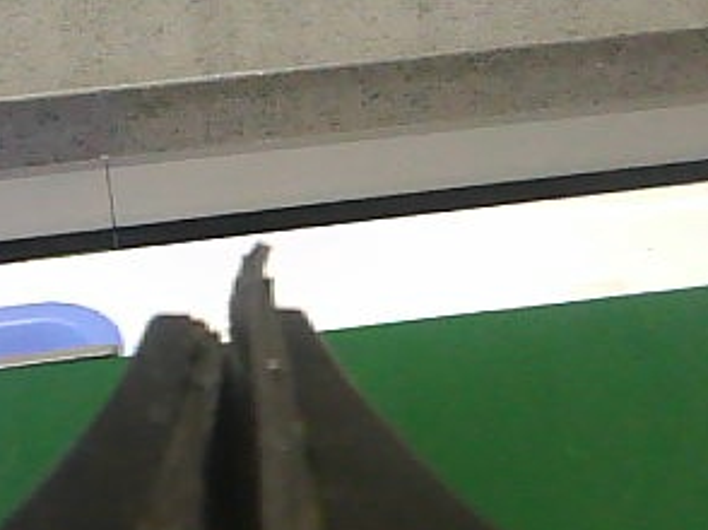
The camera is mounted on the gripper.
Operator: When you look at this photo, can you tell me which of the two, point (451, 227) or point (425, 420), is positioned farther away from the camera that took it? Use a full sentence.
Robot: For point (451, 227) versus point (425, 420), the deeper object is point (451, 227).
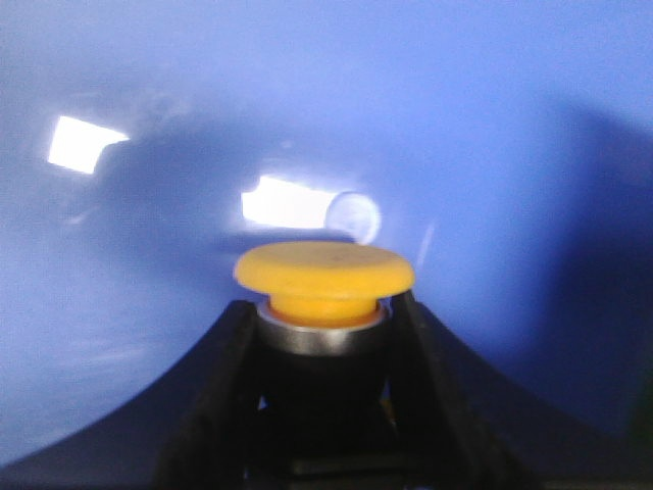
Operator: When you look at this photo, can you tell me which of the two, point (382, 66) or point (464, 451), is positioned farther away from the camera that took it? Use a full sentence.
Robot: For point (382, 66) versus point (464, 451), the deeper object is point (382, 66).
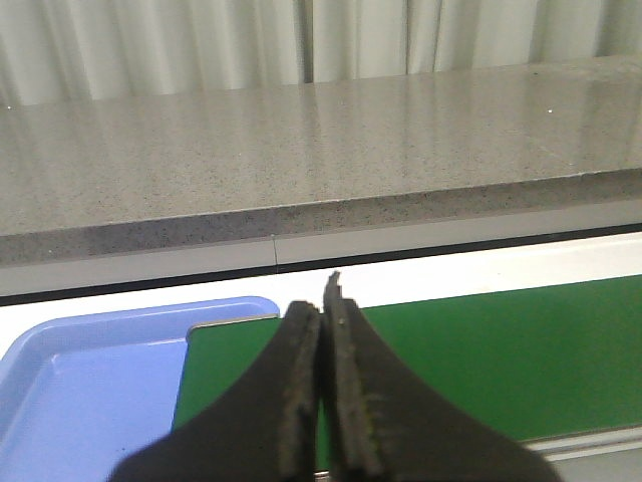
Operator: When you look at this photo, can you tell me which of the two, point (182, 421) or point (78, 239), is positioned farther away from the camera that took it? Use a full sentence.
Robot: For point (182, 421) versus point (78, 239), the deeper object is point (78, 239).
